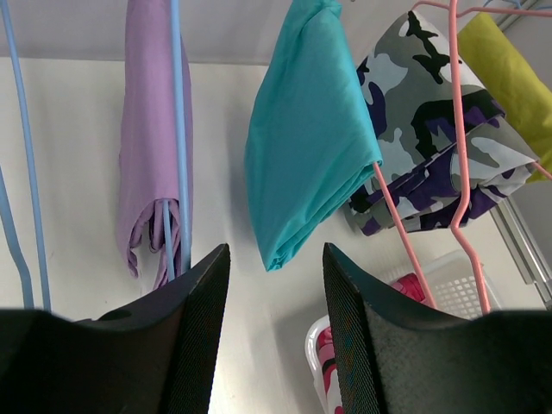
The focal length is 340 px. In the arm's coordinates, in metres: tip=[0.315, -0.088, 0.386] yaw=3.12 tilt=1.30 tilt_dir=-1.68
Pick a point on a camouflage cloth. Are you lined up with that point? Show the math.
Camouflage cloth: pixel (405, 75)
Spot straight below the gripper: (195, 321)
Error right in the image ≈ 0.232 m
Error up in the image ≈ 0.308 m
Image right, in the arm's axes = (cos(yaw), sin(yaw)) = (cos(3.12), sin(3.12)) = (-1.000, 0.022)
Image up, in the arm's axes = (-sin(yaw), cos(yaw)) = (-0.022, -1.000)
Move = error right · image right + error up · image up = 0.232 · (-1.000, 0.022) + 0.308 · (-0.022, -1.000) = (-0.239, -0.303) m
New position = tip + move = (0.315, -0.088) + (-0.239, -0.303) = (0.076, -0.391) m
Length of the move = √((-0.239)² + (-0.303)²) = 0.386 m
Lined up (within 0.02 m)? 0.386 ≥ 0.02, so no
